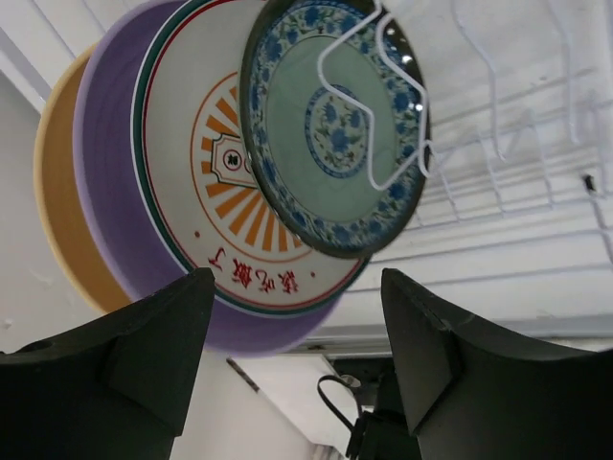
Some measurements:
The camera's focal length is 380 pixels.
If the left and right halves of the photo were swapped, would the tan plate at (75,251) end up in the right half?
A) yes B) no
A) yes
Which vertical edge of the frame is the closest one to the green-rimmed plate at (214,219), left or right?
A) left B) right
A) left
